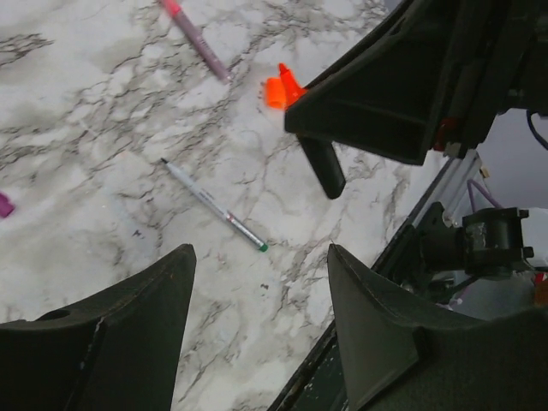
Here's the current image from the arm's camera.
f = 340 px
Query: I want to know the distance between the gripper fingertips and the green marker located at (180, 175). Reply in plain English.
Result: The gap from the gripper tips to the green marker located at (180, 175) is around 184 mm.
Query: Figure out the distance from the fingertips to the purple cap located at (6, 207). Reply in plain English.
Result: The gap between the jaw tips and the purple cap located at (6, 207) is about 195 mm.
